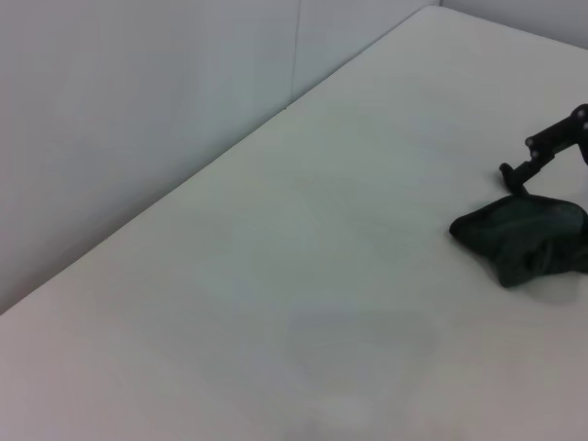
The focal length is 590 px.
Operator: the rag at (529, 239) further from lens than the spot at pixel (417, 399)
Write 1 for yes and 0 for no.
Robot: 1
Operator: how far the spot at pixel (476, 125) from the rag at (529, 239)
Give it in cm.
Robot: About 20.3 cm.
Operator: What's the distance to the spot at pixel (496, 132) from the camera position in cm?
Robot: About 62.0 cm.
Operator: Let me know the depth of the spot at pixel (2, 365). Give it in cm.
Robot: About 36.3 cm.
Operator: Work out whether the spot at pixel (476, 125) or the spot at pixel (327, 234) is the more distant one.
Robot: The spot at pixel (476, 125).
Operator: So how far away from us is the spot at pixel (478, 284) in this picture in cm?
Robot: About 45.4 cm.
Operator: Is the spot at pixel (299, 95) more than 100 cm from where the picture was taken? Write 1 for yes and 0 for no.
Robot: 0
